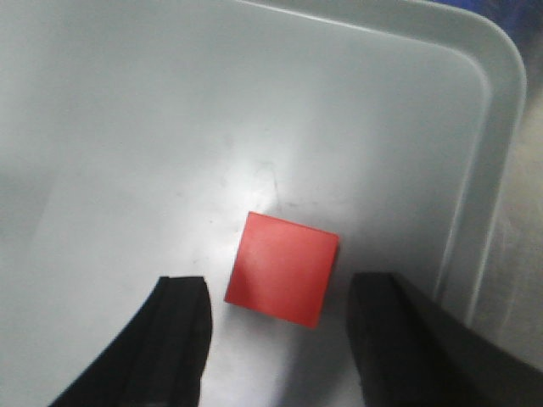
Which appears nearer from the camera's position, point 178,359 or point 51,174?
point 178,359

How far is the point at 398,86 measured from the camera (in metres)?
0.191

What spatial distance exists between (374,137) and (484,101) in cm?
4.9

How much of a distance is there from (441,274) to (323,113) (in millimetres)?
87

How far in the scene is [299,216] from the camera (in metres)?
0.189

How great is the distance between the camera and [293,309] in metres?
0.147

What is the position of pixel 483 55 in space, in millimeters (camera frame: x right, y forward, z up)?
(92, 185, 58)

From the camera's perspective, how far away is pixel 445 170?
184 millimetres

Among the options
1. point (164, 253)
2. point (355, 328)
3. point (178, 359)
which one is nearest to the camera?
point (178, 359)

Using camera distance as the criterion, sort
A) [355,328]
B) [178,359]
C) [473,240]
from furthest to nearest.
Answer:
[473,240], [355,328], [178,359]

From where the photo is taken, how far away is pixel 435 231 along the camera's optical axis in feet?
0.593

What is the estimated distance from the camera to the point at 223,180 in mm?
194

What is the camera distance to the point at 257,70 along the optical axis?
201mm

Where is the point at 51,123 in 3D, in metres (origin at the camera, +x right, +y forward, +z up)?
(-0.106, 0.204, 0.031)

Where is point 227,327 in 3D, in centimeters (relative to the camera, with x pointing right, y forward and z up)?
(-1.9, 18.6, -6.1)

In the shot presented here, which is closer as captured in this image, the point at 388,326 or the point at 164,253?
the point at 388,326

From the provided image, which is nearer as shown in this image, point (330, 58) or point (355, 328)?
point (355, 328)

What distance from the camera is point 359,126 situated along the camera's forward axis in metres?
0.191

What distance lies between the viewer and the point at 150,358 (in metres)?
0.080

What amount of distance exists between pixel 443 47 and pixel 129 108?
14.7 cm

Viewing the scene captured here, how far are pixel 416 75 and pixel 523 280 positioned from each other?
99 mm

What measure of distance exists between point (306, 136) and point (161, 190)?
7.2 cm

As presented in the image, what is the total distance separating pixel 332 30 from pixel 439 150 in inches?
2.89
